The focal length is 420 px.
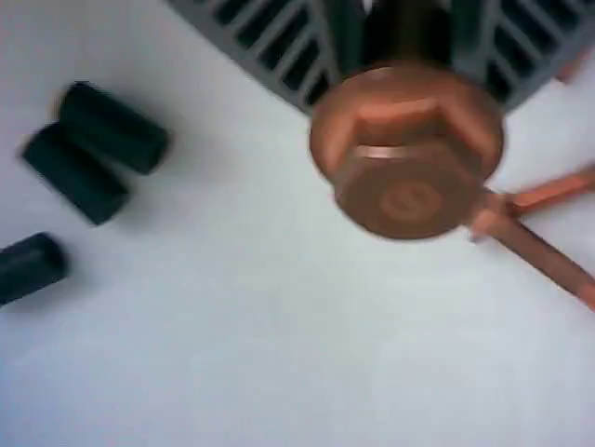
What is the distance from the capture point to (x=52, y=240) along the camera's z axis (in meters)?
0.289

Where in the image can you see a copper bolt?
[406, 154]

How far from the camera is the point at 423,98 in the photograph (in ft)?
0.218

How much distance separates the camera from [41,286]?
0.284 m

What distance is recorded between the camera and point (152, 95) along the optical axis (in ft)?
0.987

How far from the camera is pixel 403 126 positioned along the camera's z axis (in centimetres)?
6.7

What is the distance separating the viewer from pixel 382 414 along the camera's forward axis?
30.5 cm

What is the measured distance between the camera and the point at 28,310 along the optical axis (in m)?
0.286
